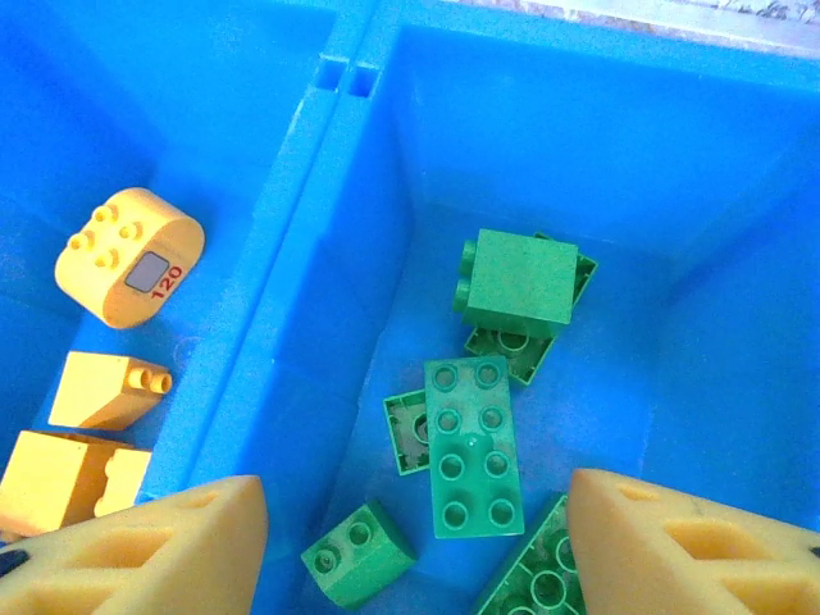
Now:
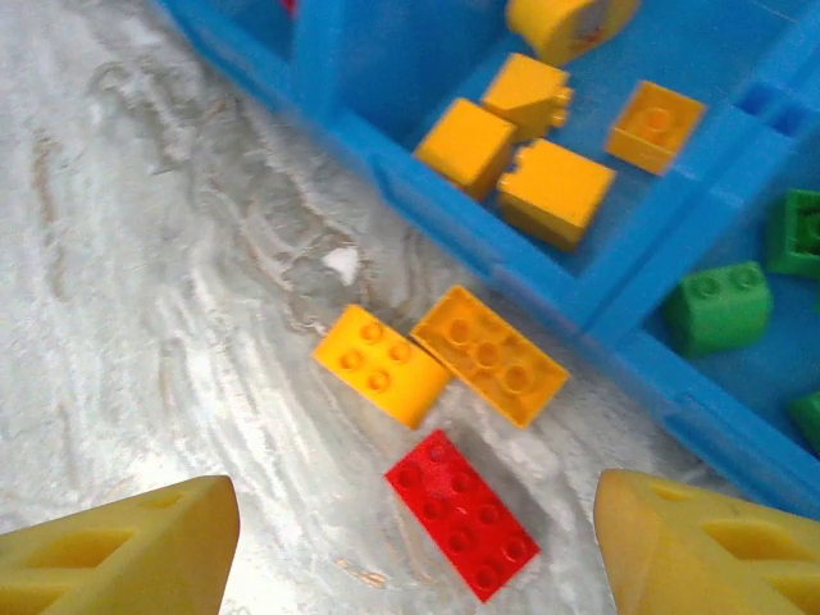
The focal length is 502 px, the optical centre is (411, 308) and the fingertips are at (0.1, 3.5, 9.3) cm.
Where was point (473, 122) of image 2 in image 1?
[42, 459]
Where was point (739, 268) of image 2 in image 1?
[353, 520]
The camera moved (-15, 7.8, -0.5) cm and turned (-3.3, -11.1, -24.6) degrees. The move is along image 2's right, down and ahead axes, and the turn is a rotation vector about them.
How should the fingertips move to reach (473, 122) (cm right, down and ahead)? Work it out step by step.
Match in image 1: (42, 459)
Lens distortion: small
With the camera's turn undone = (42, 459) rotated by (3.3, 11.1, 24.6) degrees = (155, 286)
Disparity in x = 155 - 473 = -318 px
Pixels from centre = 155 - 411 = -256 px
Depth = (focal length * move right - pixels from centre * move ahead) / disparity = (502 * (-15) - (-256) * (-0.5)) / (-318) = (-7530 - 128) / (-318) = -7658 / (-318) = 24.1 cm
Right of the camera = (x - centre x) * depth / focal length = (473 - 411) * 24.1 / 502 = 3.0 cm
Down from the camera = (y - centre y) * depth / focal length = (122 - 308) * 24.1 / 502 = -8.9 cm
From the fingertips = (right, down, depth) - fingertips = (3.0, -8.9, 24.1) - (0.1, 3.5, 9.3) = (2.9, -12.4, 14.8) cm
Between the fingers? no
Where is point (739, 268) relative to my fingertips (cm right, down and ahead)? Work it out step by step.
Match in image 1: (353, 520)
Lens distortion: small
With the camera's turn undone = (353, 520) rotated by (3.3, 11.1, 24.6) degrees = (374, 463)
Disparity in x = 374 - 739 = -365 px
Pixels from centre = 374 - 411 = -37 px
Depth = (focal length * move right - pixels from centre * move ahead) / disparity = (502 * (-15) - (-37) * (-0.5)) / (-365) = (-7530 - 18.5) / (-365) = -7548.5 / (-365) = 20.7 cm
Right of the camera ≈ 13.7 cm
Down from the camera ≈ -1.7 cm
From the fingertips = (right, down, depth) - fingertips = (13.7, -1.7, 20.7) - (0.1, 3.5, 9.3) = (13.6, -5.2, 11.4) cm
Between the fingers? no
